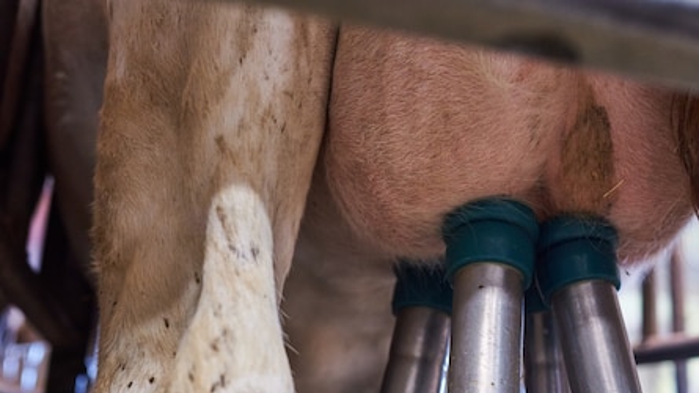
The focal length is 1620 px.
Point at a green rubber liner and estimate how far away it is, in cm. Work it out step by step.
Location: (492, 236)
Opposite edges: (443, 233), (536, 238)
Span in the image = √((536 − 443)² + (238 − 233)²) = 93 px
Physical span ≈ 5.8 cm
Distance = focal length × physical span ÷ span in the image = 1620 × 5.8 ÷ 93 = 101.0 cm
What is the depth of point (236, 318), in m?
0.906
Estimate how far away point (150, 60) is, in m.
1.010
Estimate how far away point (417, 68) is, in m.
0.982
